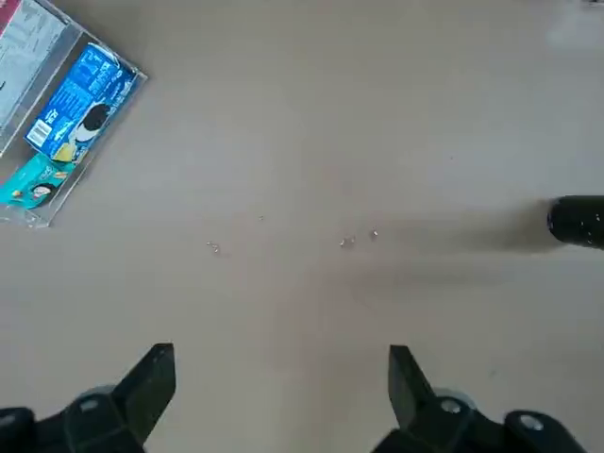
viewer distance to the dark bottle seen at x=578, y=221 = 23 inches
relative depth point x=157, y=261 wrt point x=495, y=433 = 21 inches
the dark bottle seen at x=578, y=221 → point x=360, y=88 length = 16 inches
point x=15, y=344 depth value = 25 inches
distance point x=436, y=127 to point x=157, y=261 = 21 inches
